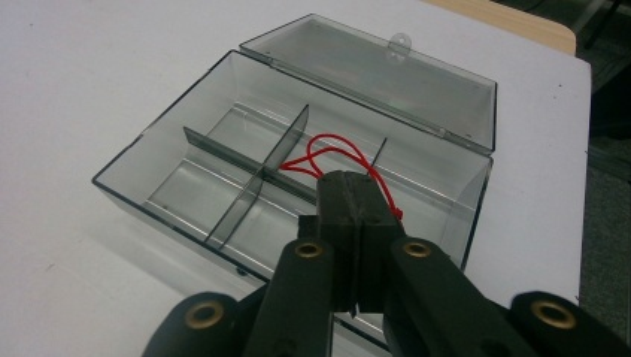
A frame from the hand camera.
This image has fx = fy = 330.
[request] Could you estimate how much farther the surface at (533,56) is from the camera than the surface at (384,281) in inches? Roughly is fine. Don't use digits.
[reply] Ten inches.
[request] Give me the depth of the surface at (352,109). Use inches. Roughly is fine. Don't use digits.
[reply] Nine inches.
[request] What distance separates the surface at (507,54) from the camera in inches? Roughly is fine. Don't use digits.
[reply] Thirteen inches.
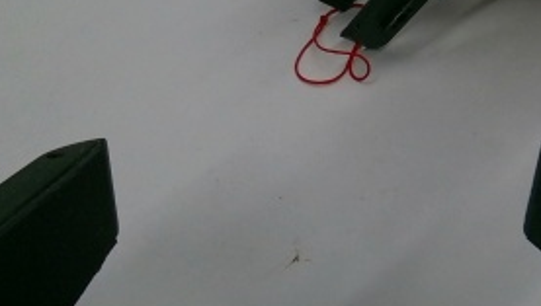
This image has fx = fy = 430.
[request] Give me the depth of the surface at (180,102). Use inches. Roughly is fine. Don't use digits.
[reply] Nine inches.
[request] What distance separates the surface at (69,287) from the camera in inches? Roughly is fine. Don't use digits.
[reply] Three inches.
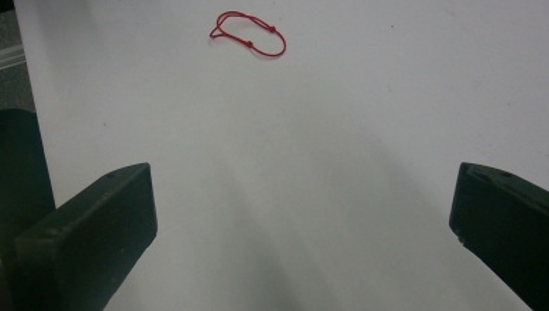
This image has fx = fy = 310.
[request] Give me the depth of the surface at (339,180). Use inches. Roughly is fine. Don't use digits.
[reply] Seven inches.
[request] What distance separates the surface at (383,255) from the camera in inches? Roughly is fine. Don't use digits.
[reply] Six inches.
